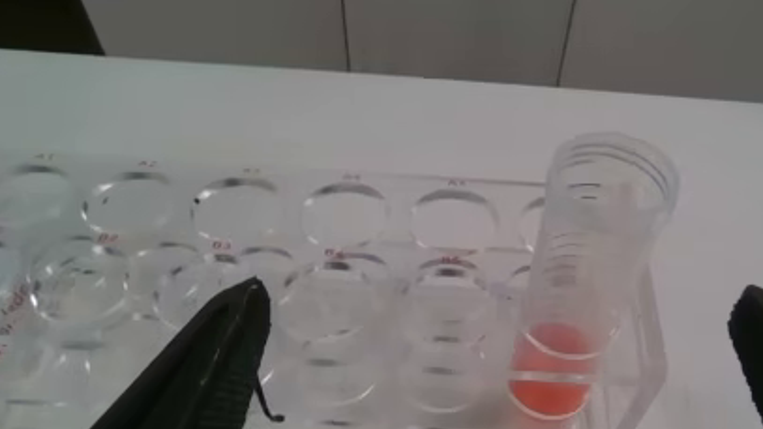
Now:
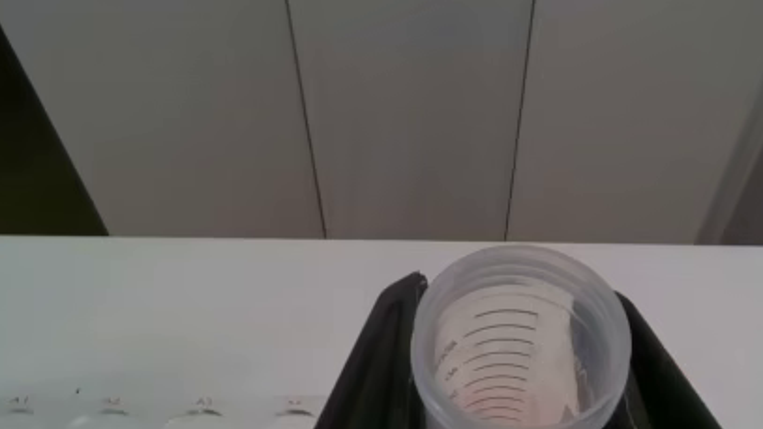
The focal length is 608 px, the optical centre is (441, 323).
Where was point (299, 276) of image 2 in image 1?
[344, 106]
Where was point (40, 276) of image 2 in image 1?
[65, 91]
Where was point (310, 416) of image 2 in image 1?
[374, 192]
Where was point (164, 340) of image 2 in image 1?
[198, 157]
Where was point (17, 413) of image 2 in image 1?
[43, 168]
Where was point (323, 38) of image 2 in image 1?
out of view
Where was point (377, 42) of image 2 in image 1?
out of view
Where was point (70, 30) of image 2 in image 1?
out of view
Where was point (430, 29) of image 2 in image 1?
out of view
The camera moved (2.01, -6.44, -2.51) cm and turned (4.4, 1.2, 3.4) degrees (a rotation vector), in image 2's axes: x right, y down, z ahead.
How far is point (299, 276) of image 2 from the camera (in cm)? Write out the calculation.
Same point in image 1: (344, 106)
Lens distortion: small
With the camera's turn undone = (344, 106) rotated by (-4.4, -1.2, -3.4) degrees = (322, 163)
Parallax in y = 163 - 276 = -113 px
Pixels from centre = 163 - 323 = -160 px
Depth = (focal length * move down - pixels from centre * move ahead) / parallax = (608 * (-6.44) - (-160) * (-2.51)) / (-113) = (-3915.52 - 401.6) / (-113) = -4317.12 / (-113) = 38.2 cm
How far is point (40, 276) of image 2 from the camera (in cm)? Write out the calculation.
Same point in image 1: (65, 91)
Lens distortion: small
With the camera's turn undone = (65, 91) rotated by (-4.4, -1.2, -3.4) degrees = (45, 163)
Parallax in y = 163 - 276 = -113 px
Pixels from centre = 163 - 323 = -160 px
Depth = (focal length * move down - pixels from centre * move ahead) / parallax = (608 * (-6.44) - (-160) * (-2.51)) / (-113) = (-3915.52 - 401.6) / (-113) = -4317.12 / (-113) = 38.2 cm
